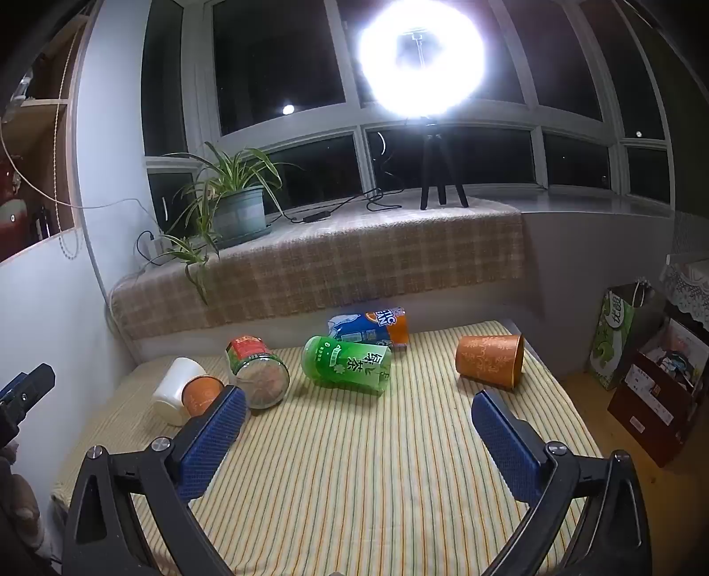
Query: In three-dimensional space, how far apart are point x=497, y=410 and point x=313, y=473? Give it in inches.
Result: 9.9 in
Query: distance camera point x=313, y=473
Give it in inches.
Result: 10.3 in
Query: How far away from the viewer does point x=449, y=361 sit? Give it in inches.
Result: 15.7 in
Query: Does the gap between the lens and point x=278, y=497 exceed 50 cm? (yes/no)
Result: No
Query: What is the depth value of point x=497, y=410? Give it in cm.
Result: 8.4 cm
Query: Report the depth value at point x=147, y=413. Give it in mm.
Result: 364 mm
